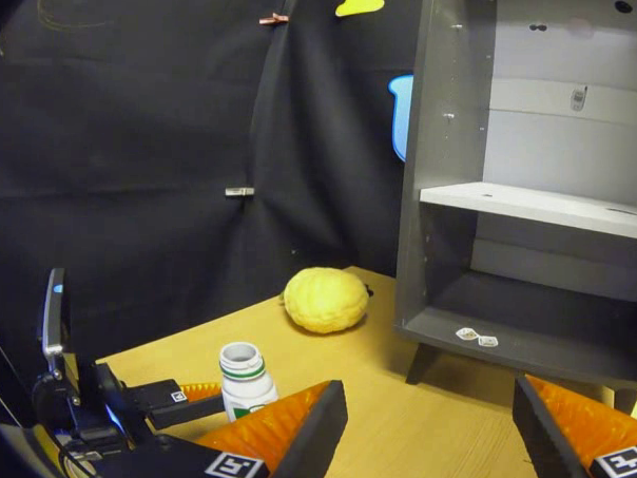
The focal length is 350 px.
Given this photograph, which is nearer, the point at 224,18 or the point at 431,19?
the point at 431,19

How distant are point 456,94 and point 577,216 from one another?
257 millimetres

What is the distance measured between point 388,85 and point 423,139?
1.867 feet

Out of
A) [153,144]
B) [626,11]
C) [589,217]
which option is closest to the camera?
[589,217]

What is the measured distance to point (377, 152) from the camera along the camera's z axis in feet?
2.79

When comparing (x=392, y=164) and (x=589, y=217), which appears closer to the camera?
(x=589, y=217)

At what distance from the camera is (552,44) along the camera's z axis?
1.330 ft

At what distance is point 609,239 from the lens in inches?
16.22

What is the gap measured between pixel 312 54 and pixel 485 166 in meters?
0.72

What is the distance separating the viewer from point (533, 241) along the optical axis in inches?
19.98

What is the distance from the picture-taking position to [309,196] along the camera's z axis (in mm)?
1002

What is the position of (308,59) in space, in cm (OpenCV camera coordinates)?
(-7.4, -61.6, 91.8)

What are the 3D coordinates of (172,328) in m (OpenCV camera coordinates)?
(-0.460, 0.293, 0.928)

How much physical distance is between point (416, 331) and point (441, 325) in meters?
0.04

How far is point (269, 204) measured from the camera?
1.08 m

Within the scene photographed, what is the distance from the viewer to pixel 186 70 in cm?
83.4

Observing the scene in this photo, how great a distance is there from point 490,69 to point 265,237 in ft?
2.81

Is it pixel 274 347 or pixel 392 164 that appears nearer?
pixel 274 347

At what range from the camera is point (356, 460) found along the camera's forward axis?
310 mm

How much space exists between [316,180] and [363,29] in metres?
0.55

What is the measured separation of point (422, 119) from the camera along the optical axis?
339mm

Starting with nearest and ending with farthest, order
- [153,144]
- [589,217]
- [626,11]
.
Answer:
1. [589,217]
2. [626,11]
3. [153,144]

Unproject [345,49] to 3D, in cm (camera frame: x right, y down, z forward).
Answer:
(3.4, -64.4, 87.9)
